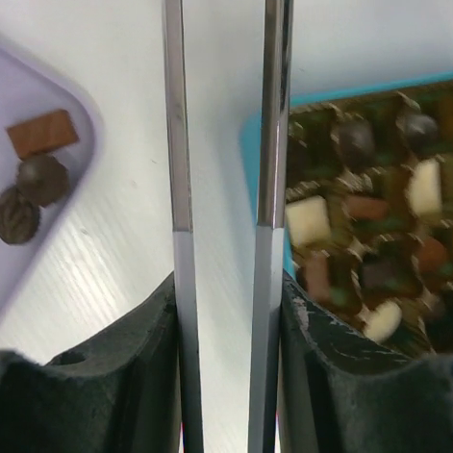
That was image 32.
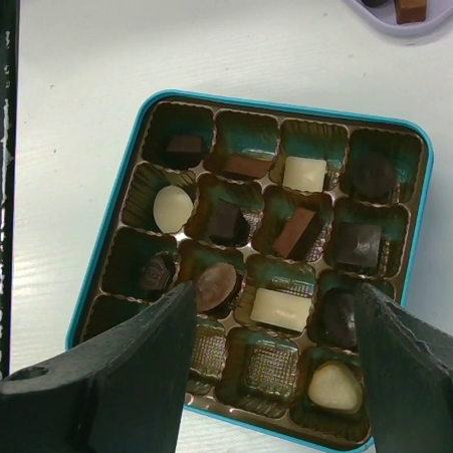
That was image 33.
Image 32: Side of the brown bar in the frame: left.
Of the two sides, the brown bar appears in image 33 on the right.
